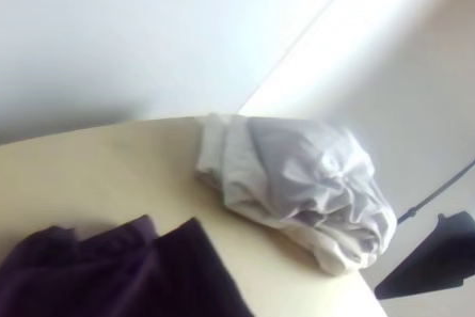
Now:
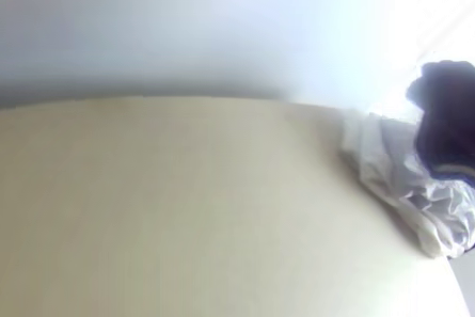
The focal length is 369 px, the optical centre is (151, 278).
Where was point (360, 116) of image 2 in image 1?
[222, 121]
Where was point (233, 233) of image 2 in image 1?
out of view
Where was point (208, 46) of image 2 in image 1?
[13, 75]
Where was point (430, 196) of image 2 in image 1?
[323, 209]
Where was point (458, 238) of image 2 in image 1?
[366, 247]
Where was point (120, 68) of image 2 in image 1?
out of view
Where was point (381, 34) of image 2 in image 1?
[247, 17]
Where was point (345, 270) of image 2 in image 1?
out of view
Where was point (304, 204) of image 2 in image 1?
hidden
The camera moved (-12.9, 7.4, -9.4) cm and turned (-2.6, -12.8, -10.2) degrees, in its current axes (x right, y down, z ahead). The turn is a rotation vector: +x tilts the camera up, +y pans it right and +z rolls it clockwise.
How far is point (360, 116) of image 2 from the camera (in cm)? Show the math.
Match in image 1: (222, 121)
Lens distortion: too large to triangulate
Depth ≈ 57.2 cm
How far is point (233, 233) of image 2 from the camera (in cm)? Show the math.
Match in image 1: out of view, so can't triangulate
Depth ≈ 39.3 cm
